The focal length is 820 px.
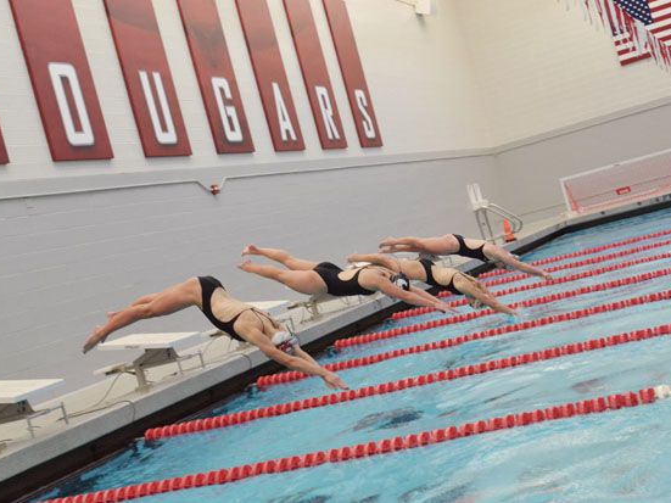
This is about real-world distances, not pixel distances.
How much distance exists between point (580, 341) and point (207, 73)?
6.36m

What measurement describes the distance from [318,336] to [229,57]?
4.54 m

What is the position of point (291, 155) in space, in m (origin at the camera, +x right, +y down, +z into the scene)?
(-0.62, -1.36, 11.66)

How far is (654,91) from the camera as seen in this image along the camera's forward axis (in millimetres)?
18225

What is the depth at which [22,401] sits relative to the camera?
5.17m

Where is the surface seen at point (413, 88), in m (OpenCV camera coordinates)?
(1.58, -3.31, 16.68)

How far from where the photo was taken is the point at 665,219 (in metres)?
13.5

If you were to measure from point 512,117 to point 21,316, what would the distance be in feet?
49.6

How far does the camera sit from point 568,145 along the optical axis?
19354 mm

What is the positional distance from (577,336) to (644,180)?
11492mm

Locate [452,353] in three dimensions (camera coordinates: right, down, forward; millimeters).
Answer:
(924, 809, 6504)

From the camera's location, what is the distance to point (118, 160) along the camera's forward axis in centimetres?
865

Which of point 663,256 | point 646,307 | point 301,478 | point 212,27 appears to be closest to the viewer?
point 301,478

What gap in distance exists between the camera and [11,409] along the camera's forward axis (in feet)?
17.0

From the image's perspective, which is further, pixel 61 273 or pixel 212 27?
pixel 212 27

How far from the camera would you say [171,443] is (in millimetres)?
5620

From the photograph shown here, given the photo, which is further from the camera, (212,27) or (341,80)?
(341,80)

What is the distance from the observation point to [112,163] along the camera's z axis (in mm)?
8553

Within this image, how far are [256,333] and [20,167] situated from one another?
11.1 ft

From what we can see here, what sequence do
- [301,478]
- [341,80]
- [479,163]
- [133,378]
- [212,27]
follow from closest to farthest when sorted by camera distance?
[301,478] → [133,378] → [212,27] → [341,80] → [479,163]

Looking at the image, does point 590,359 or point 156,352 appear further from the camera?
point 156,352

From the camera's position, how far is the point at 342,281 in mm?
6871

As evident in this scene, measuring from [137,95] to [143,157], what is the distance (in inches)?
27.6
